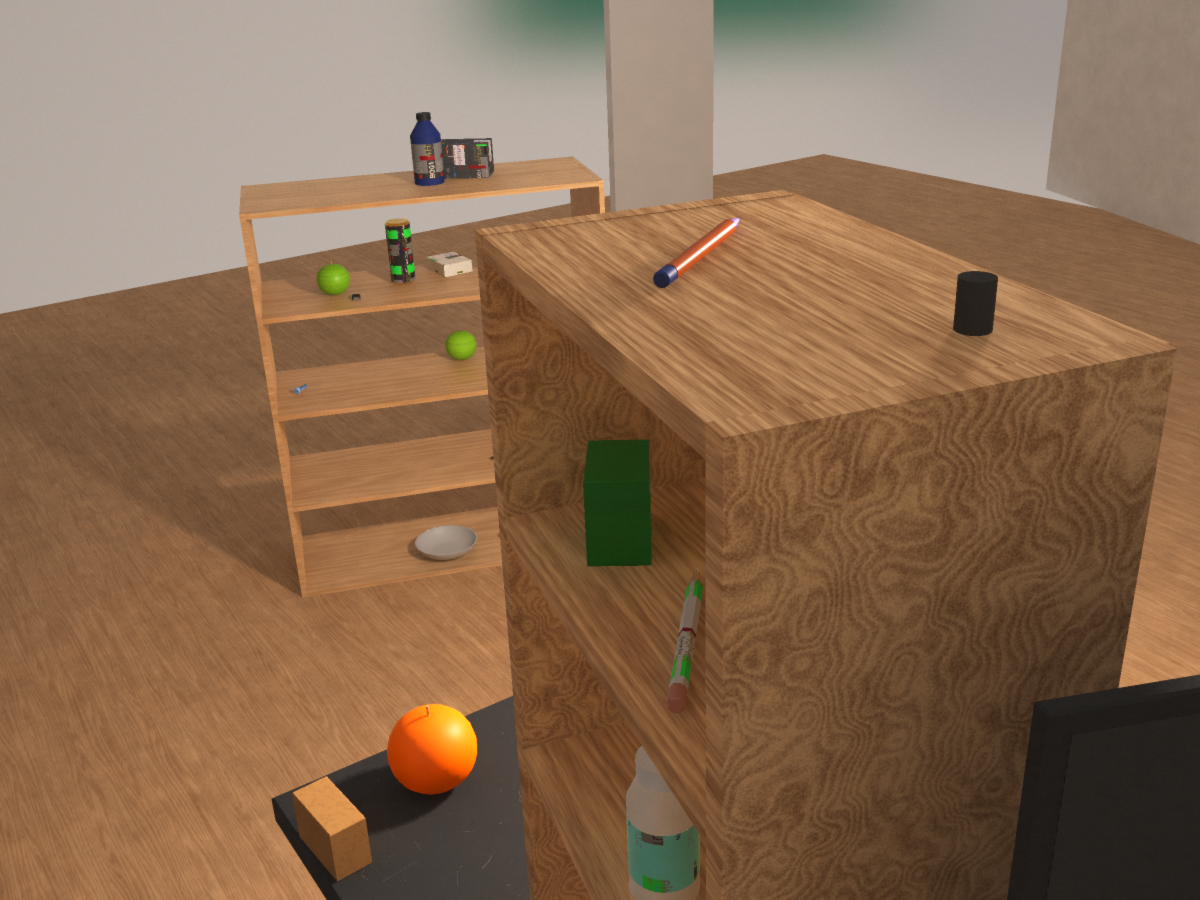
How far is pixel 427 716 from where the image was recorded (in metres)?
1.089

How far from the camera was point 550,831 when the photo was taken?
0.887 m

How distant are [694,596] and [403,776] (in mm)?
518

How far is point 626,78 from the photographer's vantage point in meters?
3.883

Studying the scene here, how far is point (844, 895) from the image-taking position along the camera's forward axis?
54.4 cm

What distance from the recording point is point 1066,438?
1.592 ft

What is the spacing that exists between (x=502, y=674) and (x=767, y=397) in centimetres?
201.1

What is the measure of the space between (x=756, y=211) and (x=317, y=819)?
628 mm

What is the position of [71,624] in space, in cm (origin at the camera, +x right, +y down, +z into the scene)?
(-115.2, 38.0, 262.8)

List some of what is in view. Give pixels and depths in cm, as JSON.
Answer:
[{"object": "pen", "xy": [694, 253], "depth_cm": 61.8}, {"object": "block", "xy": [617, 503], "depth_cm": 69.4}]

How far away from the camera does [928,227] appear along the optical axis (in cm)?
536.8

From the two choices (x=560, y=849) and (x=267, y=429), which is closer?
(x=560, y=849)

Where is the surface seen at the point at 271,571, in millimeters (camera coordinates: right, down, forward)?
(-764, 283, 2805)

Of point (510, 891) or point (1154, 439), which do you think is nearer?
point (1154, 439)

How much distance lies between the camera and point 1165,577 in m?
2.634

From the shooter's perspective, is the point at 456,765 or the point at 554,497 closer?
the point at 554,497

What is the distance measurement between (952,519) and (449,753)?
0.695 metres

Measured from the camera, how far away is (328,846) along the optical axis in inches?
39.40
